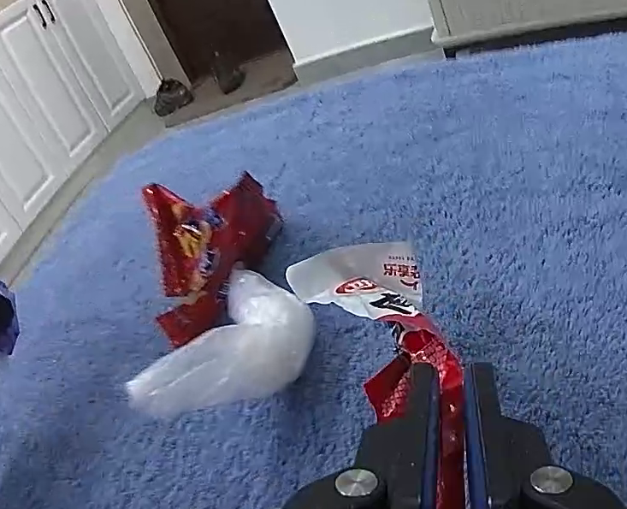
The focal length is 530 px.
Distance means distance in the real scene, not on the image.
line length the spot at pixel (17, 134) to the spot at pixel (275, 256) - 2222 mm
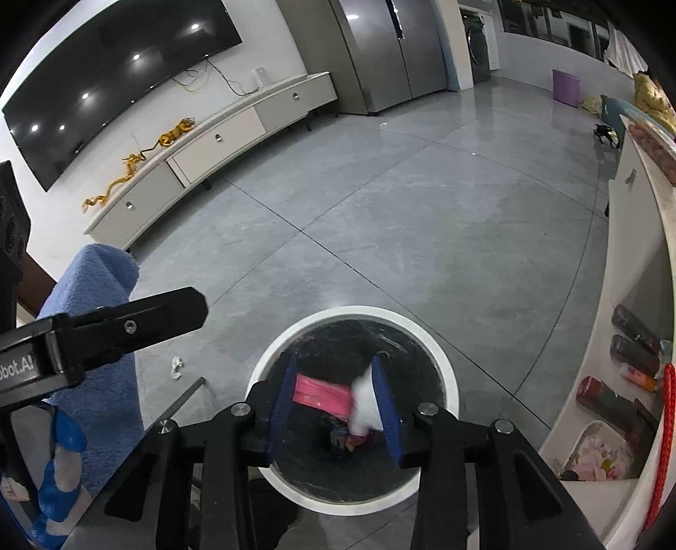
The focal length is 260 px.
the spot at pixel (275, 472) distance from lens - 235 mm
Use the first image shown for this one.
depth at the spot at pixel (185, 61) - 2757 mm
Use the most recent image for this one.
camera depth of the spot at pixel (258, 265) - 843 mm
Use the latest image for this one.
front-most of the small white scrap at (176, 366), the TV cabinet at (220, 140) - The small white scrap
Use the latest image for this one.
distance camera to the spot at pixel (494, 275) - 578 mm
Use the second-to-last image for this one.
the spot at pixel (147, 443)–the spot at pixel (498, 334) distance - 171 mm
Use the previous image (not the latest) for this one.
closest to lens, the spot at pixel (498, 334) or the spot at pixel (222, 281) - The spot at pixel (498, 334)
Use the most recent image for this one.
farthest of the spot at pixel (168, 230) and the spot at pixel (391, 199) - The spot at pixel (168, 230)
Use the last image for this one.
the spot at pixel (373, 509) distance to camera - 188 mm
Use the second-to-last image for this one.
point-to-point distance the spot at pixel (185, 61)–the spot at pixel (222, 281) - 2808 mm
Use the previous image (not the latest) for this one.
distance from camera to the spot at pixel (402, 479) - 83 mm
